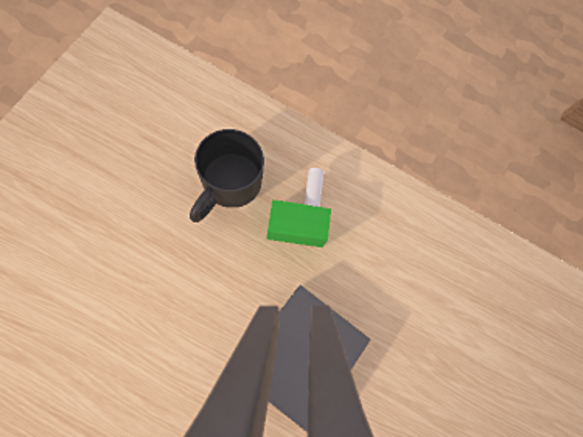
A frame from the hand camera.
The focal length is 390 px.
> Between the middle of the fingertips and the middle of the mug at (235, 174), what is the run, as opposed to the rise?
~17.7 cm
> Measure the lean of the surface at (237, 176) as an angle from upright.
~90°
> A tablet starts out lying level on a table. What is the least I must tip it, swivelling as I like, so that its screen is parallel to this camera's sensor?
~18°
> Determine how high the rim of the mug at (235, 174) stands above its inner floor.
~5.4 cm
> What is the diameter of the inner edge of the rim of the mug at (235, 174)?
~6.7 cm
